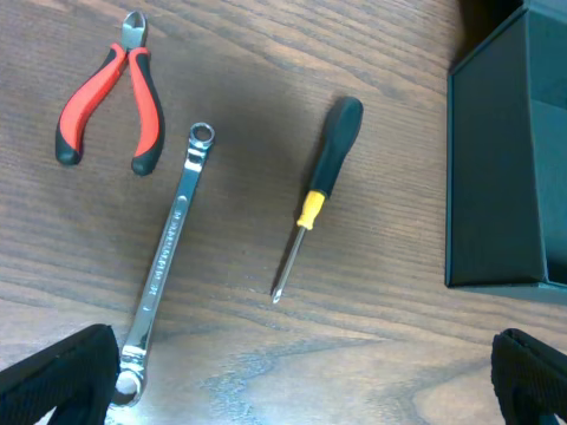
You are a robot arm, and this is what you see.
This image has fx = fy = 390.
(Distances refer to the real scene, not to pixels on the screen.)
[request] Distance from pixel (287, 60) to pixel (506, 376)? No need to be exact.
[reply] That's roughly 0.25 m.
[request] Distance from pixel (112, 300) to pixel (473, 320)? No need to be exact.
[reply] That's roughly 0.24 m.
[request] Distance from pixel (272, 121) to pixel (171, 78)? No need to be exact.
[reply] That's roughly 0.07 m.
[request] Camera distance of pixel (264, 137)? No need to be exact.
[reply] It's roughly 0.26 m from the lens.
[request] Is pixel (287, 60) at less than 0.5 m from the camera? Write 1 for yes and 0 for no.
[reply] 1
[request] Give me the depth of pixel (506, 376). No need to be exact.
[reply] 0.09 m or so.
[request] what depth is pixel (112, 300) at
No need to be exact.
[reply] I'd estimate 0.22 m.
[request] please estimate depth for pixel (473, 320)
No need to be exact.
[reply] Estimated at 0.27 m.
